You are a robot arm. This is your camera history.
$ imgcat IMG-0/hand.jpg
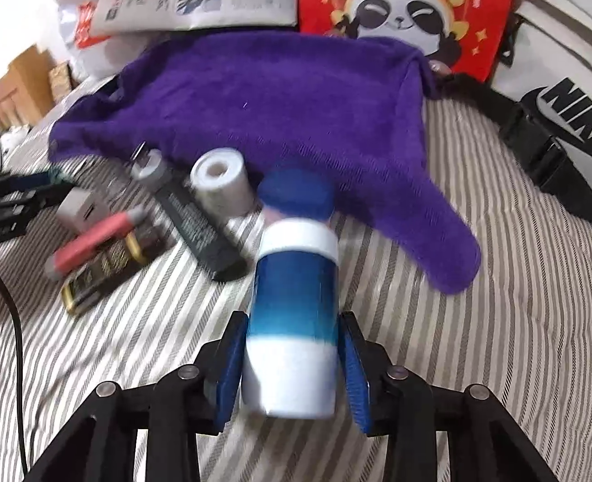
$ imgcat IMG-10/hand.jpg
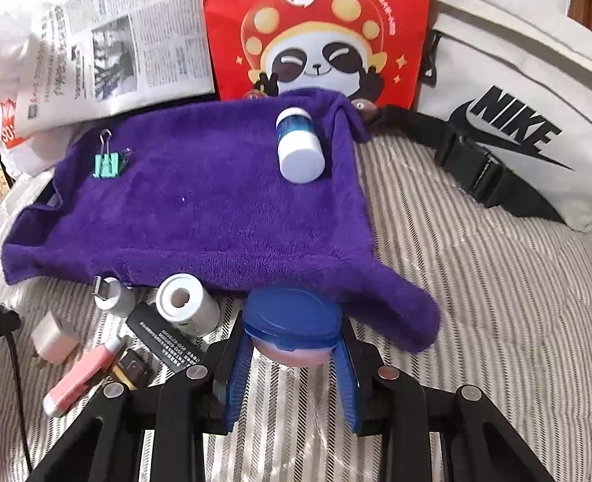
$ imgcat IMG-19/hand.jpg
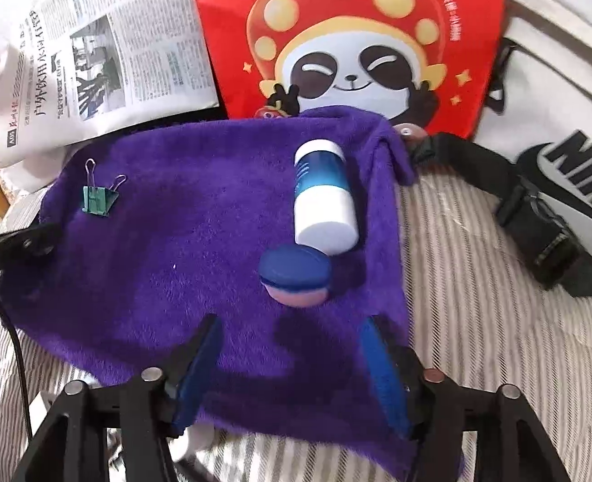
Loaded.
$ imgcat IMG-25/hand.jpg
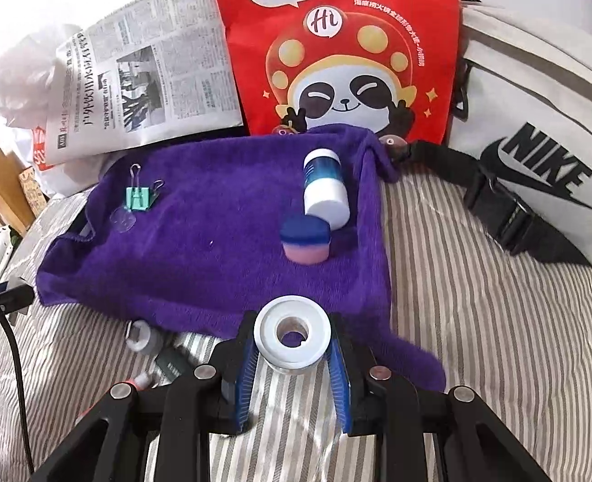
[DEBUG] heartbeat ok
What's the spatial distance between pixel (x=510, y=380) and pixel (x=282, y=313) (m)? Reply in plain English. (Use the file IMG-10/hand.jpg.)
approx 0.157 meters

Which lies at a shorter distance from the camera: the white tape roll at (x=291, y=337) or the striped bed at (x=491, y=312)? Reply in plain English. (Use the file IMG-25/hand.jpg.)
The white tape roll is nearer.

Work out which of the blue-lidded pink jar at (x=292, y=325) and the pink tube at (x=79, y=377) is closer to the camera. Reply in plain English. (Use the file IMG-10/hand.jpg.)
The blue-lidded pink jar is closest.

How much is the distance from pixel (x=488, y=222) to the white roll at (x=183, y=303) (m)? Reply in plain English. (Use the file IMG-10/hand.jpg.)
Just about 0.248 meters.

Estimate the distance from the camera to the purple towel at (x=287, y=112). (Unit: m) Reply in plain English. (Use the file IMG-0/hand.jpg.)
0.211 meters from the camera.

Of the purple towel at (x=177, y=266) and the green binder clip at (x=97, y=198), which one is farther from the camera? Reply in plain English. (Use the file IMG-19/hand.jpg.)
It's the green binder clip.

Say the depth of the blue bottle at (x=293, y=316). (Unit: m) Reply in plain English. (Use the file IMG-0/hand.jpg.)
Depth: 0.094 meters.

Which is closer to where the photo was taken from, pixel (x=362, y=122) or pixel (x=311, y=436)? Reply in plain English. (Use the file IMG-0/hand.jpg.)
Pretty sure it's pixel (x=311, y=436).

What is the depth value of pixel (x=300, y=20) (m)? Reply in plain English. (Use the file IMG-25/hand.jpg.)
Depth: 0.203 meters.

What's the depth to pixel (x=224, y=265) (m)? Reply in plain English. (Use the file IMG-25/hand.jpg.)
Maybe 0.224 meters.

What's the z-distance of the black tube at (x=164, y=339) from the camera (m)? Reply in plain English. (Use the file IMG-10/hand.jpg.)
Estimated at 0.144 meters.

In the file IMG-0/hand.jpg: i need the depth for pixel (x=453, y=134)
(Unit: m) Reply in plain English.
I'd say 0.205 meters.

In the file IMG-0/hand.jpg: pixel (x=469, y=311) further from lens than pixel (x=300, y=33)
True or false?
False.

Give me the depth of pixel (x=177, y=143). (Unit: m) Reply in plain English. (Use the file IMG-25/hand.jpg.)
Approximately 0.315 meters.

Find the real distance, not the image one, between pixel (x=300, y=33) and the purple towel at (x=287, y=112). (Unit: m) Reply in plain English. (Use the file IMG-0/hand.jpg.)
About 0.134 meters, straight-line.

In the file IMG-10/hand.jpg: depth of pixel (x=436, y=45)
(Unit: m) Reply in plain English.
Somewhere near 0.215 meters.

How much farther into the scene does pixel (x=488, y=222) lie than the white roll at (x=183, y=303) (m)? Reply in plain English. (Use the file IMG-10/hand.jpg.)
Close to 0.060 meters.

